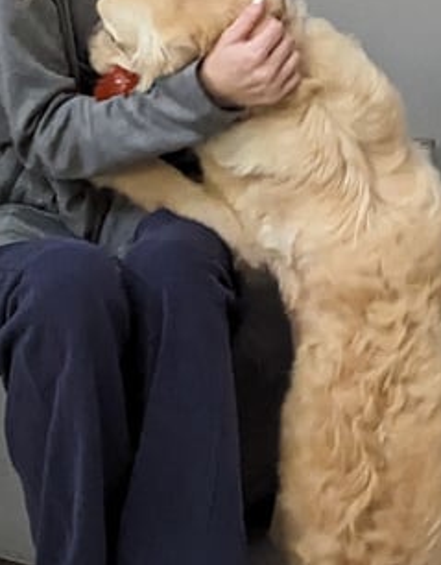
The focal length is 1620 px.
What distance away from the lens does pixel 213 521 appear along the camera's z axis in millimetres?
1612

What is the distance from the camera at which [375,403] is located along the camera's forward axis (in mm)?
1632

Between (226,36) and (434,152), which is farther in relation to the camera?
(434,152)

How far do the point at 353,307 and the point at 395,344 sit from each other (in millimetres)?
56

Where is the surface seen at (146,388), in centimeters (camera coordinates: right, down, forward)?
(-7, 11, 164)

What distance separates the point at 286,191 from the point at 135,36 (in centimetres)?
22

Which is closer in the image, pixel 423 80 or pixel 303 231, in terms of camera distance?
pixel 303 231

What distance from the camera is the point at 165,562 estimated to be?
5.28ft

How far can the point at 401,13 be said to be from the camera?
101 inches

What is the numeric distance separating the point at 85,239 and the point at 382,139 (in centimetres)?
36

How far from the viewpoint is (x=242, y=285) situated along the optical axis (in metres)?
1.76

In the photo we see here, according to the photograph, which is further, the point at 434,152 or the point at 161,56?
the point at 434,152

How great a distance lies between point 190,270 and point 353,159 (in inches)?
7.9

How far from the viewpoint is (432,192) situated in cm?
168

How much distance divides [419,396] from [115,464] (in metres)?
0.31

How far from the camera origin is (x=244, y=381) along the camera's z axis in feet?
5.97

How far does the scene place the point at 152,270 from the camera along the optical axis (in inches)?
65.2

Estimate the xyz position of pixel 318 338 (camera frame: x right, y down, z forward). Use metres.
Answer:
(0.10, 0.06, 1.65)

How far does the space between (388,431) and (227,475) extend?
168 millimetres

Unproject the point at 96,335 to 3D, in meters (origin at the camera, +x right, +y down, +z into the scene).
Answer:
(-0.12, 0.05, 1.60)

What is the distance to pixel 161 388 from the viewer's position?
5.33 ft
